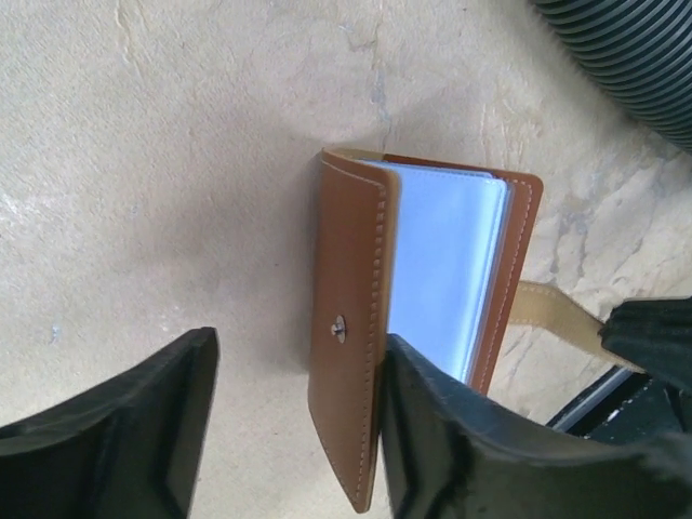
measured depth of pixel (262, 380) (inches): 8.1
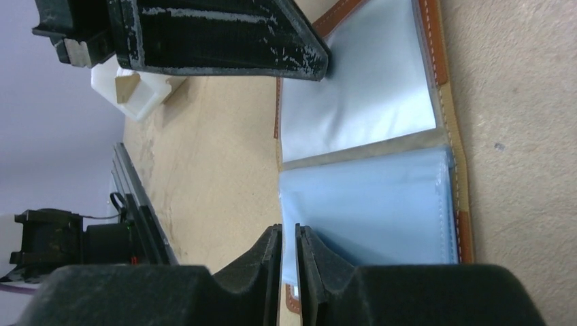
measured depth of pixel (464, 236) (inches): 3.8
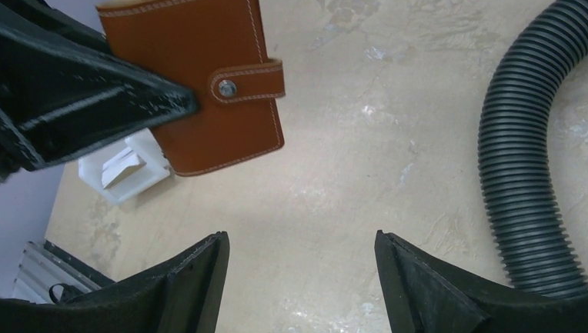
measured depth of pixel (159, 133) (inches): 7.7
